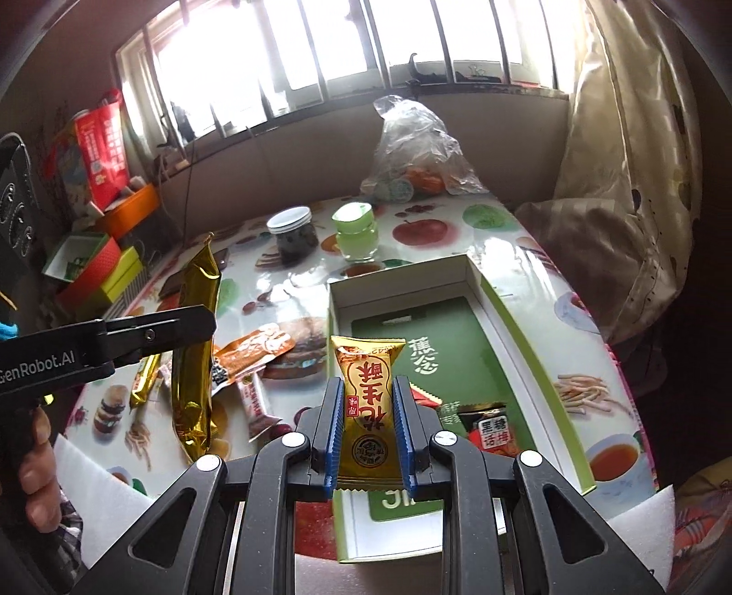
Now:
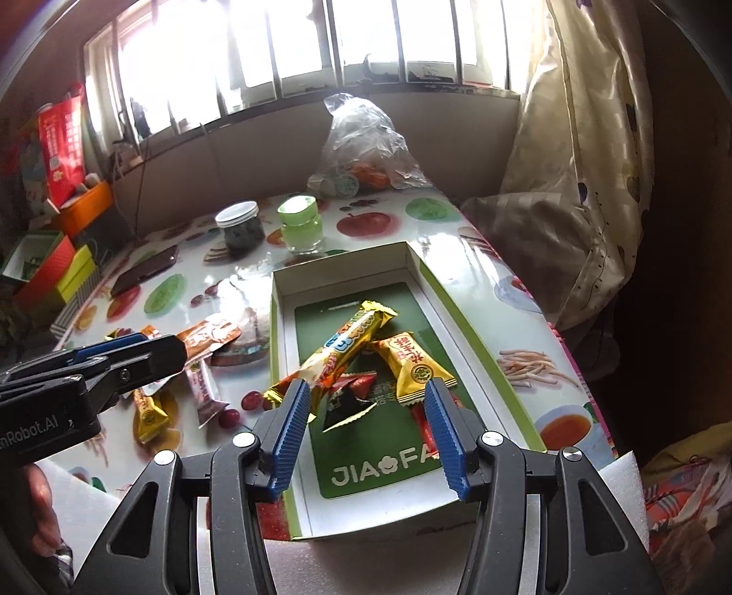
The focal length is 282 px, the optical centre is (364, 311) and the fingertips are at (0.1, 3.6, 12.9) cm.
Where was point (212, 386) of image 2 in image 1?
[264, 400]
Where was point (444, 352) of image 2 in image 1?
[504, 374]
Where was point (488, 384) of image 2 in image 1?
[545, 410]
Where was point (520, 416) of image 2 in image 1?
[573, 444]
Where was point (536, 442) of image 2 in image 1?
[586, 472]
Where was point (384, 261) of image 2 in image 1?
[443, 274]
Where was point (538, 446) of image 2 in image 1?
[587, 476]
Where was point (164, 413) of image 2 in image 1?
[213, 423]
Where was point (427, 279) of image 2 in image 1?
[488, 295]
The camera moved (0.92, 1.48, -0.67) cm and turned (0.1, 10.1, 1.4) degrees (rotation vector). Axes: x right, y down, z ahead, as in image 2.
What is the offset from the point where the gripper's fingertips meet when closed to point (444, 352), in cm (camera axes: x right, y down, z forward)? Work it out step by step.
In image 1: (504, 374)
Lens distortion: too large to triangulate
Depth ≈ 22.5 cm
Right of the camera ≈ 6.6 cm
Down from the camera ≈ 3.3 cm
Offset = (right, down, depth) - fingertips = (6.6, 3.3, 22.5) - (0.1, 3.6, 12.9) = (6.5, -0.3, 9.6) cm
Would the fingertips close on that exact spot? no
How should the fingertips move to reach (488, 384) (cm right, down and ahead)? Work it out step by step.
In image 1: (545, 410)
Lens distortion: too large to triangulate
Depth ≈ 19.4 cm
Right of the camera ≈ 9.4 cm
Down from the camera ≈ 5.5 cm
Offset = (right, down, depth) - fingertips = (9.4, 5.5, 19.4) - (0.1, 3.6, 12.9) = (9.3, 1.9, 6.5) cm
Would the fingertips close on that exact spot? no
